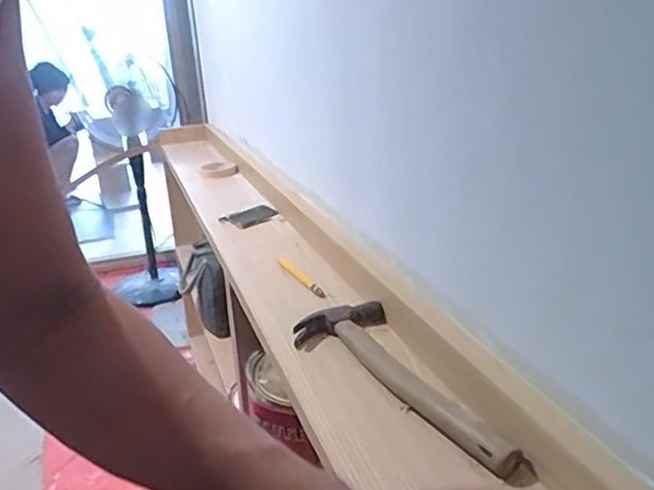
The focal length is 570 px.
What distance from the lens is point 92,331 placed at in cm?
33.0

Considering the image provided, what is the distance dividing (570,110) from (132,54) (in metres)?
2.428

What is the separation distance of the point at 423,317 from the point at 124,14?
7.447 ft

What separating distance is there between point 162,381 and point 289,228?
0.701 m

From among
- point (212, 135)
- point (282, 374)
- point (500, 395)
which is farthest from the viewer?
point (212, 135)

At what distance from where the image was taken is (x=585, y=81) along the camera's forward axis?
0.294 metres

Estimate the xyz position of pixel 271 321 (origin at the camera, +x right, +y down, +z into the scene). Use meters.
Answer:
(-0.068, 0.094, 0.711)

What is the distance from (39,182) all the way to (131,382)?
0.120m

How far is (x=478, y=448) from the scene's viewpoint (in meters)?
0.465

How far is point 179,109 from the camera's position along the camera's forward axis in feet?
8.159

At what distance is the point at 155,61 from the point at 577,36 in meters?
2.407

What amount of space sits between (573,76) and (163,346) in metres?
0.283

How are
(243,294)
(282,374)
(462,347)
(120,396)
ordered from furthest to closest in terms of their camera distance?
(243,294), (282,374), (462,347), (120,396)

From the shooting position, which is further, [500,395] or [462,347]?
[462,347]

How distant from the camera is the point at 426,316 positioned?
0.594 m

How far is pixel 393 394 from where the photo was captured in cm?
56.0

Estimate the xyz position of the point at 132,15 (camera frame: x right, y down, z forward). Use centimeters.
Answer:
(-81.3, -96.2, 238.6)

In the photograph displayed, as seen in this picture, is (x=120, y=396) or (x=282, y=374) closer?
(x=120, y=396)

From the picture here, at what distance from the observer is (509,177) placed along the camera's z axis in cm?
45.1

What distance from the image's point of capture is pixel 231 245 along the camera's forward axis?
95.6 cm

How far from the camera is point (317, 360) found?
2.087 ft

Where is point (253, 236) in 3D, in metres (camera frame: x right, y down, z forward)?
(-0.127, -0.015, 1.003)

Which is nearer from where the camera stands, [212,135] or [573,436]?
[573,436]
